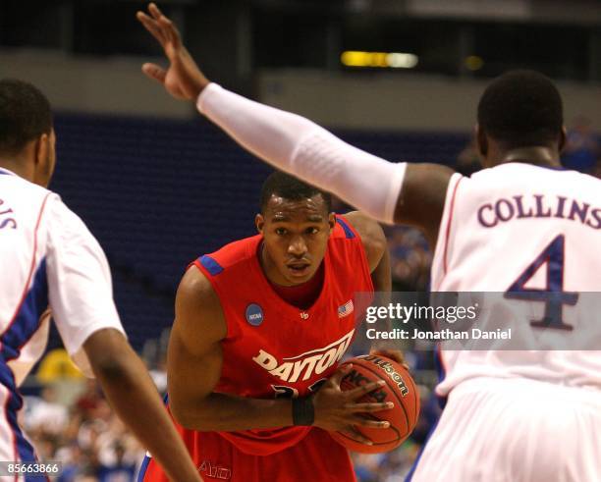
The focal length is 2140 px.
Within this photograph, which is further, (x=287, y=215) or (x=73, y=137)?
(x=73, y=137)

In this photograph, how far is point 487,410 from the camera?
5.44 m

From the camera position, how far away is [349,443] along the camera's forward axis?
8703 millimetres

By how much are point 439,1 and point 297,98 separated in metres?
3.41

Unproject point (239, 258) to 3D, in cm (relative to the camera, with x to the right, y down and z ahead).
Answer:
(-25, 7, 869)

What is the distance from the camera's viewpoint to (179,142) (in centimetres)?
3381

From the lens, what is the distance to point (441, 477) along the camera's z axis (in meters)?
5.51

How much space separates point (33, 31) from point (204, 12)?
2.97 meters

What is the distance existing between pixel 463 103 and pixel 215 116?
31.3 metres

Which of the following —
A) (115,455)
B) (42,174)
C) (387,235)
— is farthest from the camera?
(387,235)

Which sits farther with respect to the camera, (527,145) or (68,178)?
(68,178)

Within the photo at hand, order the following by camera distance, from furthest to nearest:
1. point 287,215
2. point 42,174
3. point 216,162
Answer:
1. point 216,162
2. point 287,215
3. point 42,174

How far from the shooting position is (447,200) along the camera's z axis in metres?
5.61

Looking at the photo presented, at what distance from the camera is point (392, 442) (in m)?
8.54

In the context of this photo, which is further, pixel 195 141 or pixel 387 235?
pixel 195 141

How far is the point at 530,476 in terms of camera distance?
530 centimetres

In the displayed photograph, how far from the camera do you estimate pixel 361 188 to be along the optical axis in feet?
18.4

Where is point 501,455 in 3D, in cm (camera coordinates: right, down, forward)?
(50, 54, 535)

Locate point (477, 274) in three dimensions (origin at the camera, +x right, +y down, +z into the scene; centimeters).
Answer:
(46, 9, 556)

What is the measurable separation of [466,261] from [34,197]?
1.25 m

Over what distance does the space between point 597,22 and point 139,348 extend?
13.7 metres

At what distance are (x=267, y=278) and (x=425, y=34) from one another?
2997cm

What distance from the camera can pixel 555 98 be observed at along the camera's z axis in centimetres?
573
